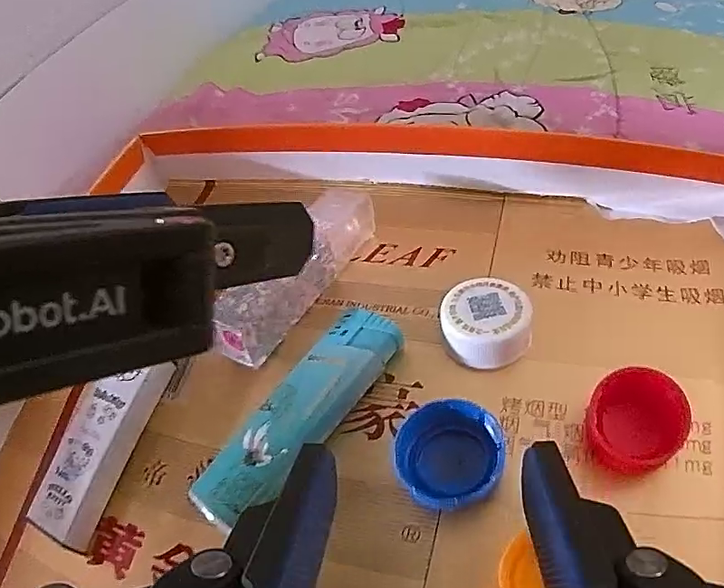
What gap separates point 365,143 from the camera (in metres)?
0.235

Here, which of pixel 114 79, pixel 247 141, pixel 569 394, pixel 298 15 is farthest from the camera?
pixel 298 15

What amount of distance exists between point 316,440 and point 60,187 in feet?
0.910

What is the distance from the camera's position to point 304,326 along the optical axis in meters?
0.198

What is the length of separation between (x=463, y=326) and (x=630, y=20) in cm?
33.4

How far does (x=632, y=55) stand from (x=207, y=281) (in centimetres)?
34.2

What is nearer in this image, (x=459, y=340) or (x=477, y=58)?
(x=459, y=340)

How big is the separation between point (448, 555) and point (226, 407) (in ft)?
0.289

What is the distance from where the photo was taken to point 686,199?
196 mm

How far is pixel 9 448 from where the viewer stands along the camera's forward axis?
0.192 meters

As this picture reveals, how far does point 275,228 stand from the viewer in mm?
132

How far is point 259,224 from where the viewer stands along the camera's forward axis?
126mm

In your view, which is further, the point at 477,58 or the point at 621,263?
the point at 477,58

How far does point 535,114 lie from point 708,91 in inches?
4.75

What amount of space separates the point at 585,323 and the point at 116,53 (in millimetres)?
362

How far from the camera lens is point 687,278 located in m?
0.182

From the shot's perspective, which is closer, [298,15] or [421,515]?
[421,515]

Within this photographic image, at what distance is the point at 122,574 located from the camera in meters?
0.151

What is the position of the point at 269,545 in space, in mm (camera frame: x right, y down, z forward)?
(-16, 41, 84)

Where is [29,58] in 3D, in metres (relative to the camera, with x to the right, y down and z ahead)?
(-0.214, -0.147, 0.281)

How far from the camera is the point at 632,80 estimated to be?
0.288m

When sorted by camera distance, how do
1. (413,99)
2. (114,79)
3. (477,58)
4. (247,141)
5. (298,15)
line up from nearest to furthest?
(247,141) < (413,99) < (477,58) < (114,79) < (298,15)

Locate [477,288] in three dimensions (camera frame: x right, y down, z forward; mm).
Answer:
(38, -2, 179)
